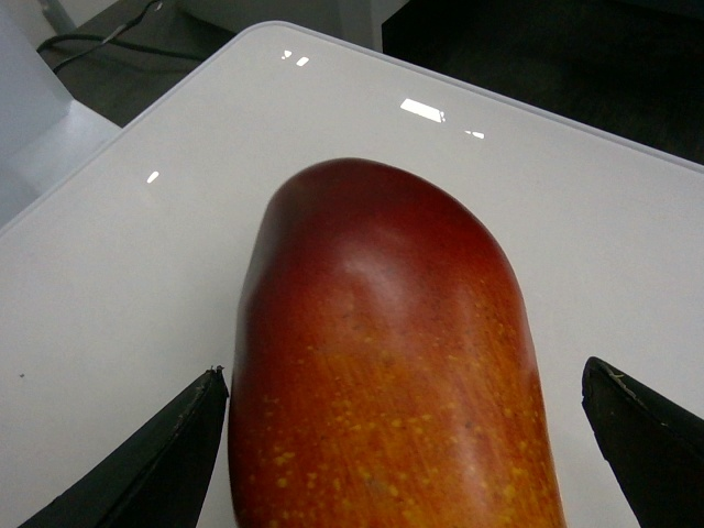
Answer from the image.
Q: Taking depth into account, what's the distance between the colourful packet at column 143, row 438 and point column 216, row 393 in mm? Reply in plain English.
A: The camera can't see the colourful packet from here.
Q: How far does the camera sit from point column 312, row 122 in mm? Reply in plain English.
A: Roughly 197 millimetres.
